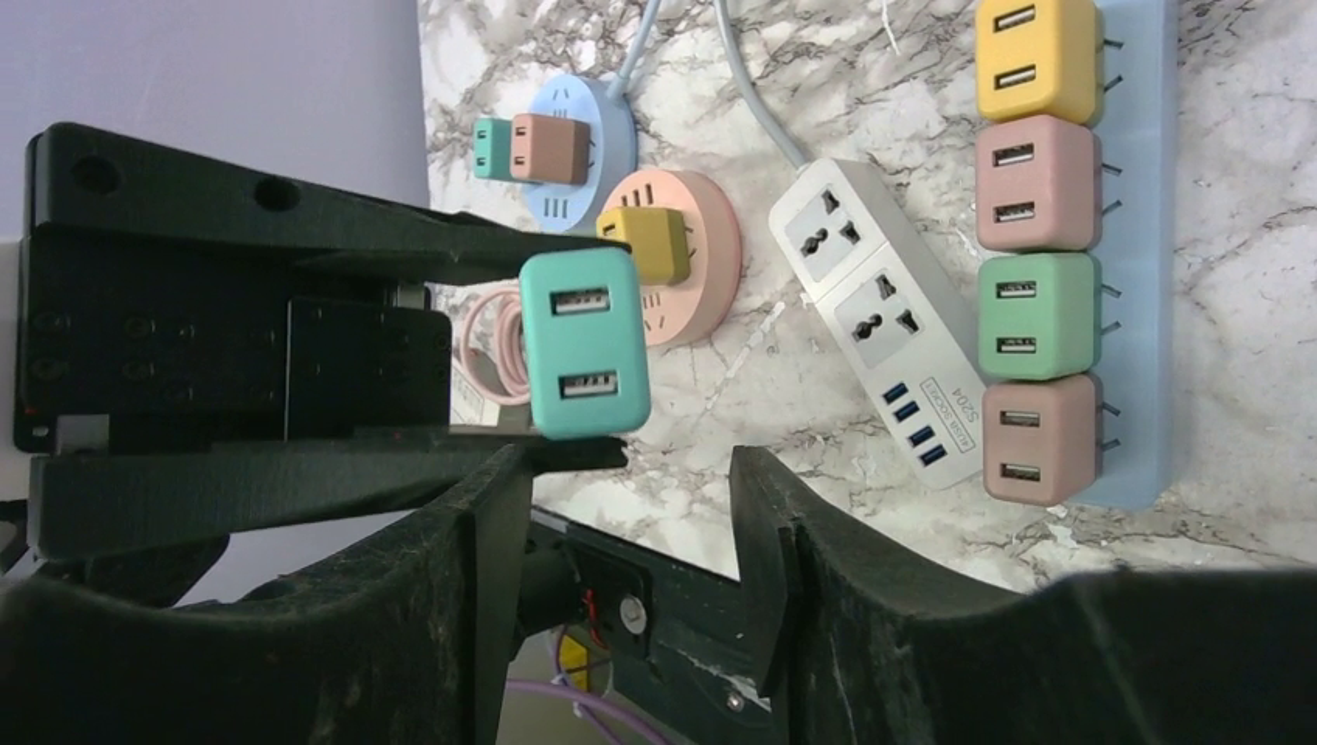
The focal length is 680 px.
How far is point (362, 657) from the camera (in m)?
0.06
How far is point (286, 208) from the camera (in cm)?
15.3
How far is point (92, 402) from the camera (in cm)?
14.7
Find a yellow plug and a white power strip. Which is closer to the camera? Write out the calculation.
Yellow plug: pixel (1035, 34), depth ≈ 20.4 cm
White power strip: pixel (879, 287), depth ≈ 30.0 cm
Comparison: 20.4 < 30.0
Closer: yellow plug
